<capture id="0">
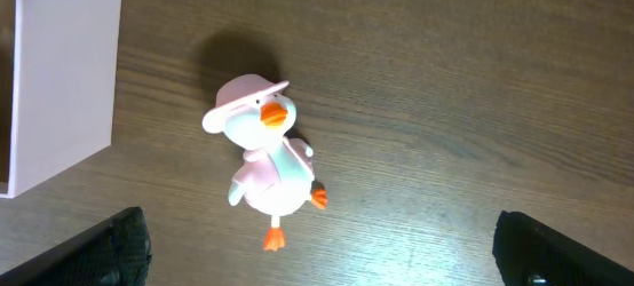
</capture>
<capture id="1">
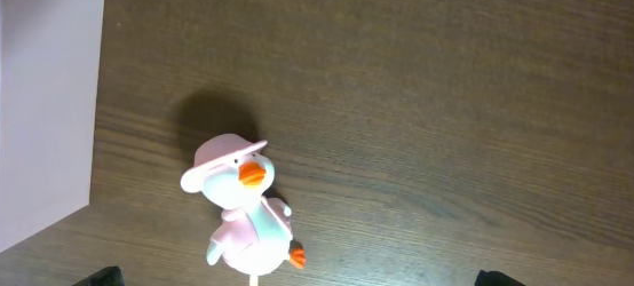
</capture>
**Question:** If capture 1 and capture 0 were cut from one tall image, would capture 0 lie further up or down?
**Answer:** down

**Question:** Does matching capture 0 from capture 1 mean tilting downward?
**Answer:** yes

